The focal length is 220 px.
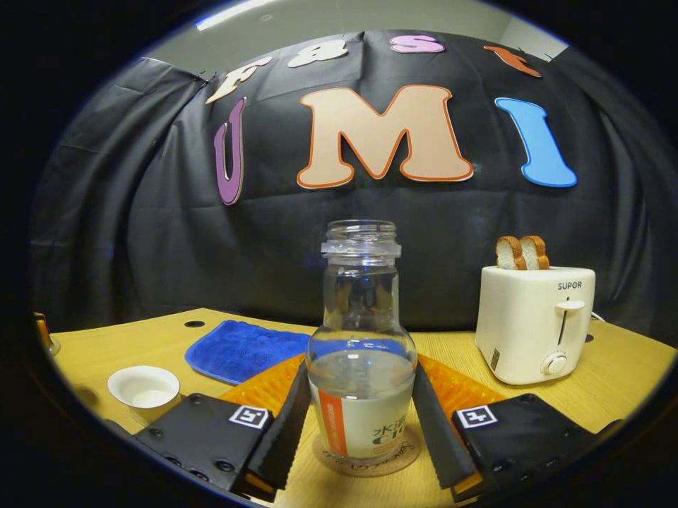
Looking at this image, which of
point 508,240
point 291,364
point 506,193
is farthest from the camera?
point 506,193

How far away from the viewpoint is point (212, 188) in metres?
0.509

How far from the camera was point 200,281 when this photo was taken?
56.1cm

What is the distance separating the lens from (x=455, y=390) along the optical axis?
0.074 metres

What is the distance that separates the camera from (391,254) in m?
0.102

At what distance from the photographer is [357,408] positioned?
0.082 meters

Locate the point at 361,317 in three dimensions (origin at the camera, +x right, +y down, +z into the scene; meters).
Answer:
(0.011, 0.035, 0.100)

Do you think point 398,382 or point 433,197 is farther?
point 433,197

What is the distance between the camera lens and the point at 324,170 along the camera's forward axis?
16.61 inches

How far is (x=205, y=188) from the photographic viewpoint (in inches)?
19.72

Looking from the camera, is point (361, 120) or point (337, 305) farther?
point (361, 120)

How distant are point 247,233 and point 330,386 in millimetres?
481

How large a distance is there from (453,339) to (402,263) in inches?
8.14

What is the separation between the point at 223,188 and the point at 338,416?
2.021 feet

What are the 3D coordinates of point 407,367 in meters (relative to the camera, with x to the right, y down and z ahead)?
(0.035, 0.069, 0.094)

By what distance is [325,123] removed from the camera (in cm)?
40.1

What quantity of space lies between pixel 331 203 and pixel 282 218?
0.388 feet

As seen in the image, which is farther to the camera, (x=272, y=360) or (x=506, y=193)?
(x=506, y=193)

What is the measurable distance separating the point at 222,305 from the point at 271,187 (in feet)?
1.341

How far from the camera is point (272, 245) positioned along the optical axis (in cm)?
47.8

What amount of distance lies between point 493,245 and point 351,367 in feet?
1.329

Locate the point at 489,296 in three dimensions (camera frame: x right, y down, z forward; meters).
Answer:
(0.236, 0.073, 0.268)

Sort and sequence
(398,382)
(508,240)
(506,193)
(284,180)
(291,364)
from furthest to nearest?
1. (284,180)
2. (506,193)
3. (508,240)
4. (291,364)
5. (398,382)
